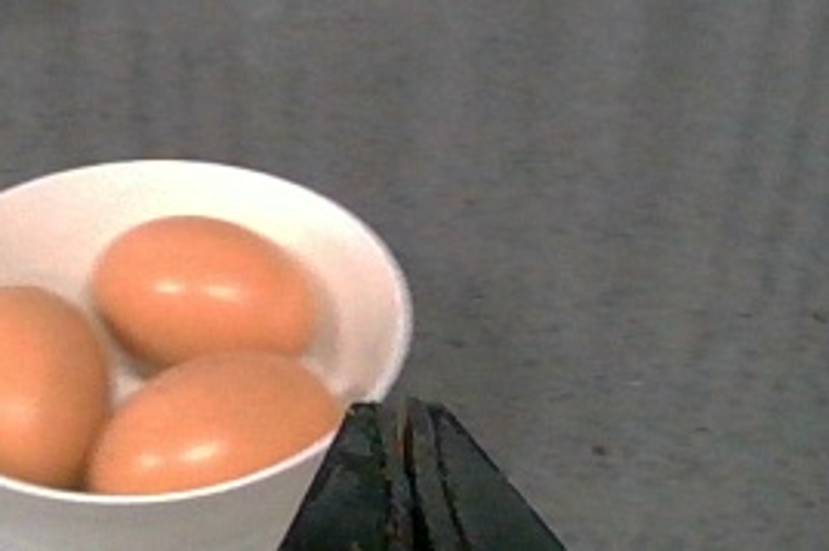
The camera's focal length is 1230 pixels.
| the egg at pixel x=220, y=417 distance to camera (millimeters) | 251 |
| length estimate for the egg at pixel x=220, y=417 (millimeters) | 53 |
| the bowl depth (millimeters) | 316 |
